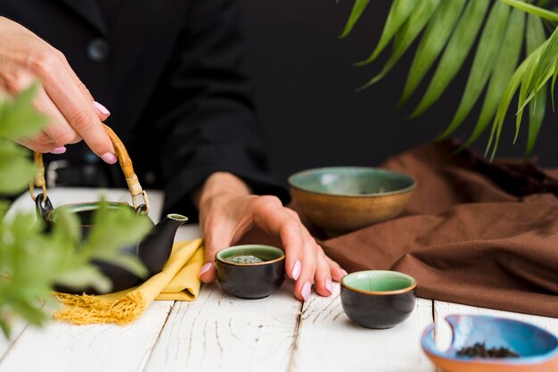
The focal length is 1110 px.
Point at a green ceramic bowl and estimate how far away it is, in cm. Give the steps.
Pixel: (350, 196)
Edge pixels: (292, 197), (411, 194)
Apparent size = sqrt((411 - 292)^2 + (197 - 194)^2) = 119 px
Real size: about 13.2 cm
Distance from the camera = focal length * real size / apparent size = 1110 * 13.2 / 119 = 123.1 cm
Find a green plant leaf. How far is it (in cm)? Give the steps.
Pixel: (500, 73)
Edge pixels: (461, 150), (523, 12)
Apparent size = sqrt((523 - 461)^2 + (150 - 12)^2) = 151 px
Real size: about 16.6 cm
Distance from the camera = focal length * real size / apparent size = 1110 * 16.6 / 151 = 122.0 cm
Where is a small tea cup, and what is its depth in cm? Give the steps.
Pixel: (378, 298)
Edge pixels: (341, 297), (415, 298)
Apparent size = sqrt((415 - 341)^2 + (298 - 297)^2) = 74 px
Real size: about 6.5 cm
Distance from the camera = focal length * real size / apparent size = 1110 * 6.5 / 74 = 97.5 cm
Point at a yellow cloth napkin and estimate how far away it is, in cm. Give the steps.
Pixel: (143, 294)
Edge pixels: (59, 319), (201, 262)
Apparent size = sqrt((201 - 59)^2 + (319 - 262)^2) = 153 px
Real size: about 14.3 cm
Distance from the camera = focal length * real size / apparent size = 1110 * 14.3 / 153 = 103.7 cm
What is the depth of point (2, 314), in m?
0.669
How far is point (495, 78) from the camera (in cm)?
123.0
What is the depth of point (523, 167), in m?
1.372
